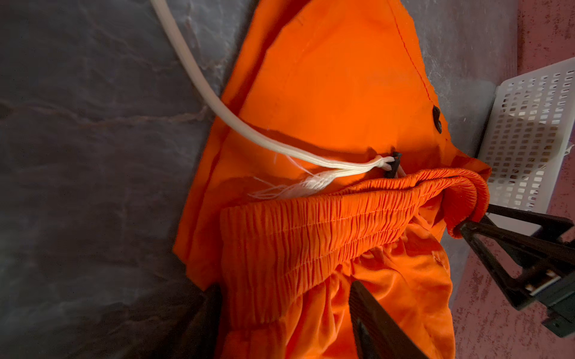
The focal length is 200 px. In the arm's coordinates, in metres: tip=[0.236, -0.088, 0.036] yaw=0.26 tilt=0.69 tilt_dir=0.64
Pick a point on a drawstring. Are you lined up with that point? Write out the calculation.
Drawstring: at (218, 103)
Going straight down, the gripper lands at: (283, 294)
Gap right in the picture ≈ -0.018 m
Gap up in the picture ≈ 0.079 m
Picture right, in the arm's axes = (cos(yaw), sin(yaw)) = (cos(0.26), sin(0.26)) = (0.966, 0.257)
Picture up, in the arm's axes = (-sin(yaw), cos(yaw)) = (-0.257, 0.966)
Move = gap right × picture right + gap up × picture up = -0.018 × (0.966, 0.257) + 0.079 × (-0.257, 0.966) = (-0.038, 0.072) m
Goal = tip + move = (0.236, -0.088) + (-0.038, 0.072) = (0.198, -0.016) m
Length of the move = √((-0.038)² + 0.072²) = 0.081 m
Lined up (within 0.02 m)? 0.081 ≥ 0.02, so no
